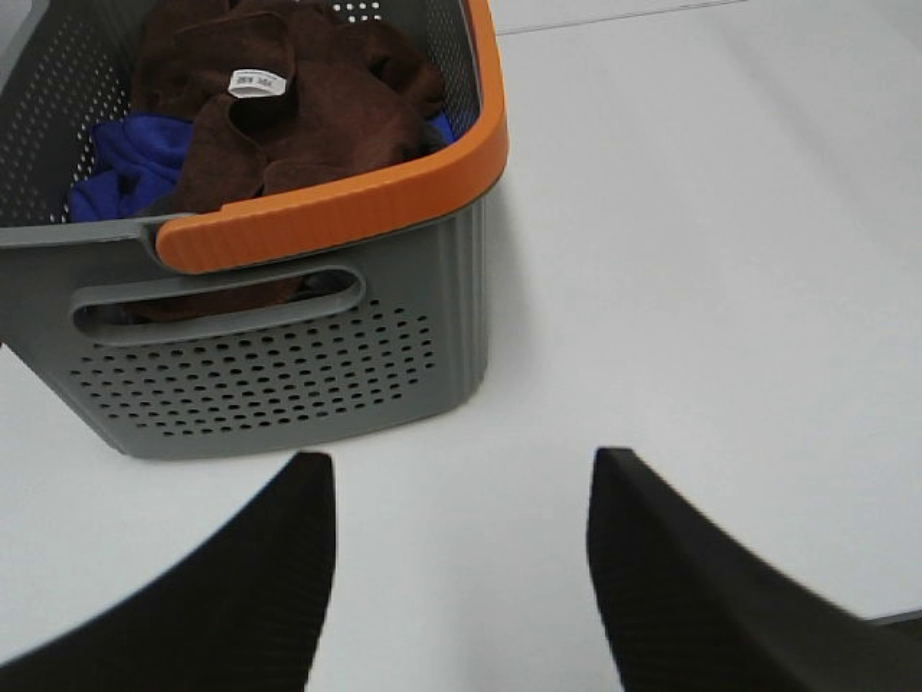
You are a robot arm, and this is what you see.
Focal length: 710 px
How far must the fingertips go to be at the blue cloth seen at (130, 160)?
41.7 cm.
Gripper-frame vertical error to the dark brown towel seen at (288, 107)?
Up 3.4 cm.
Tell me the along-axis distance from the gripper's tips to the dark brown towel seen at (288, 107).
38.1 cm.
